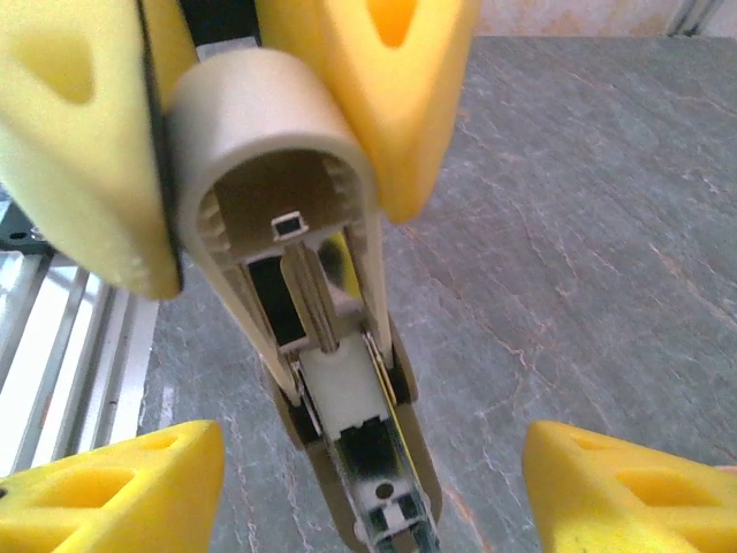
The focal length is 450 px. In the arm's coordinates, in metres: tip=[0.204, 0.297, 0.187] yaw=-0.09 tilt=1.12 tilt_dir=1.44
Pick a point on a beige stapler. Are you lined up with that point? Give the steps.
Beige stapler: at (259, 127)
Where the gripper would land if lowered straight down: (370, 459)
Gap right in the picture ~ -0.017 m
Gap up in the picture ~ 0.006 m
Picture right, in the arm's axes = (cos(yaw), sin(yaw)) = (cos(-0.09), sin(-0.09)) = (0.996, -0.090)
Picture up, in the arm's axes = (-sin(yaw), cos(yaw)) = (0.090, 0.996)
Move = gap right * picture right + gap up * picture up = -0.017 * (0.996, -0.090) + 0.006 * (0.090, 0.996) = (-0.016, 0.008) m
Target = tip + move = (0.204, 0.297) + (-0.016, 0.008) = (0.188, 0.305) m
Distance to move = sqrt((-0.016)**2 + 0.008**2) = 0.018 m
Lined up (within 0.02 m)? 0.018 < 0.02, so yes
